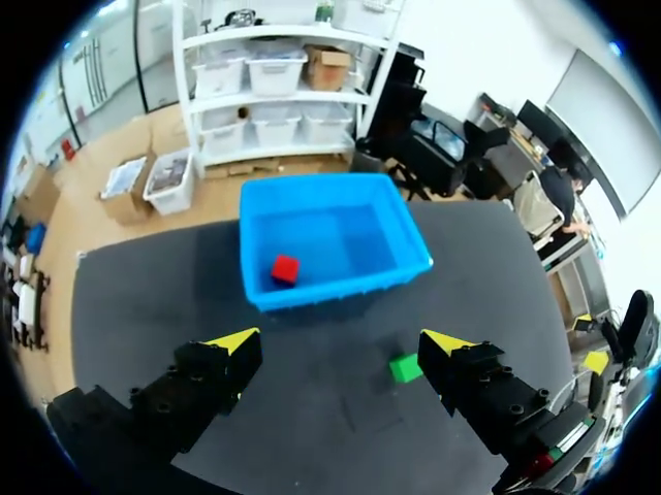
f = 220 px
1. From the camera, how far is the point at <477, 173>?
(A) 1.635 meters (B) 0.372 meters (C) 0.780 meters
A
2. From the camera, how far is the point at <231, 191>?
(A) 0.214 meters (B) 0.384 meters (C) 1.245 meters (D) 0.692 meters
C
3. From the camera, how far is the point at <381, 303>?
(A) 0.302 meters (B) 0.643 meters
A
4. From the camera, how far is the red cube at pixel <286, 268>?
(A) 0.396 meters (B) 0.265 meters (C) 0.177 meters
B
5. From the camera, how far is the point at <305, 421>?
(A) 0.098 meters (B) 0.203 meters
B
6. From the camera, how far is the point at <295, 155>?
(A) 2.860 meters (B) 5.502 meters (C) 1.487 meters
C
